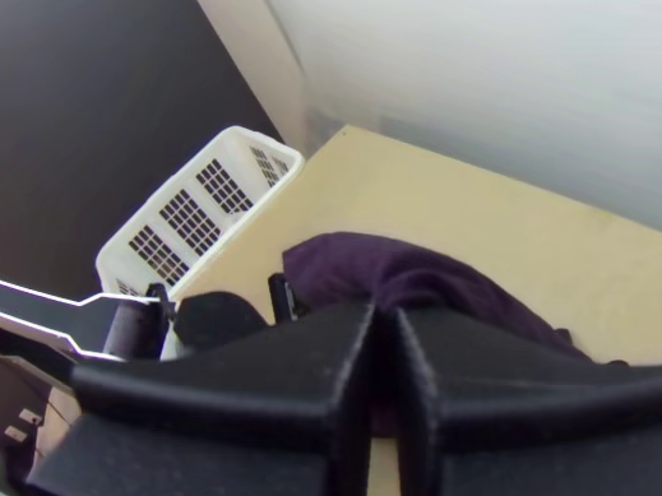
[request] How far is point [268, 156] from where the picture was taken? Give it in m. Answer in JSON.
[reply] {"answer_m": 1.086}
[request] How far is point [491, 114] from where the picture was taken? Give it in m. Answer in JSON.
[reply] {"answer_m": 0.763}
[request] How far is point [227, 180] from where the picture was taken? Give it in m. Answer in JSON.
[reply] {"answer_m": 1.230}
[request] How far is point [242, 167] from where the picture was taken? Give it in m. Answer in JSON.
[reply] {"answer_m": 1.232}
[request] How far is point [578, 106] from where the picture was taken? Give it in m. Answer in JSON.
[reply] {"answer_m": 0.585}
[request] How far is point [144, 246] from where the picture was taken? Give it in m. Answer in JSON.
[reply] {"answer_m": 1.165}
